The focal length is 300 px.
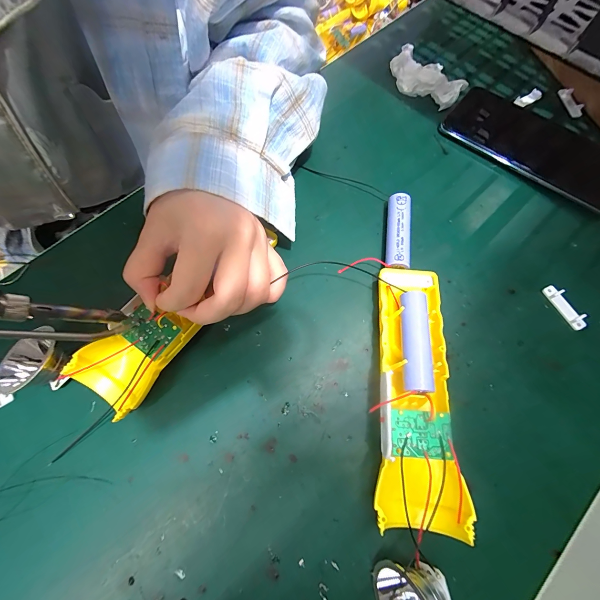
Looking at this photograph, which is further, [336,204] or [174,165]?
[336,204]

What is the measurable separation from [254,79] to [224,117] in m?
0.037

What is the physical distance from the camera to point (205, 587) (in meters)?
0.170

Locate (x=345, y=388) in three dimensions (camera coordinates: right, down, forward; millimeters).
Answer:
(32, 62, 208)

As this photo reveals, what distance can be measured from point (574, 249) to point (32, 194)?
43.8cm

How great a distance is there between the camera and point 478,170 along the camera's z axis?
0.276 metres

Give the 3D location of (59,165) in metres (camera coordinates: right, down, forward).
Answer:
(-0.183, -0.102, 0.226)

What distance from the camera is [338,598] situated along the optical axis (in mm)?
167

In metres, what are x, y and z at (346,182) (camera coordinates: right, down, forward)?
(0.042, -0.105, 0.267)

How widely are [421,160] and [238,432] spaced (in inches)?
11.14

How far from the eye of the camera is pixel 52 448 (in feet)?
0.633

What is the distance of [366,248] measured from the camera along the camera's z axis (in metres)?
0.248

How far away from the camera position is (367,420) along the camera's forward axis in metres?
0.200

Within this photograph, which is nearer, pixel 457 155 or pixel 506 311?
pixel 506 311

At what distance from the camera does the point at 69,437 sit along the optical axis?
195 mm

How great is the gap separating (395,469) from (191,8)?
0.319 meters

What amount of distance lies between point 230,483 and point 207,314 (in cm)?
10.8

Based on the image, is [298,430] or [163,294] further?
[298,430]

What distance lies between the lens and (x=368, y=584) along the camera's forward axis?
170 millimetres

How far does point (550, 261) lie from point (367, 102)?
0.750 ft

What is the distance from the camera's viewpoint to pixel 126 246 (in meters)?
0.284
